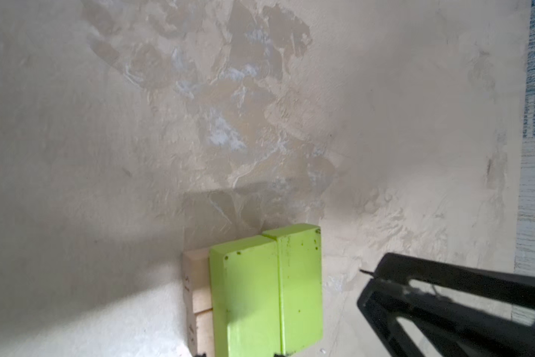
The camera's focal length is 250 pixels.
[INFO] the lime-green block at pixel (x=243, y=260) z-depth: 11 centimeters
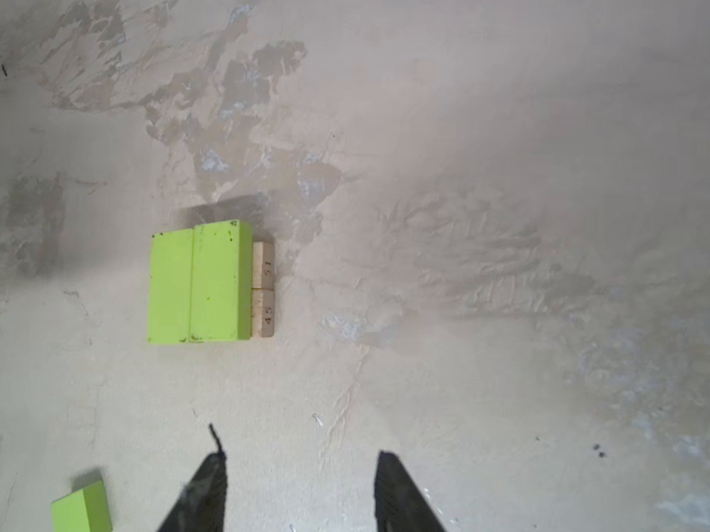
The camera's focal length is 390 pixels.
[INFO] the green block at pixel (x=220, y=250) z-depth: 21 centimeters
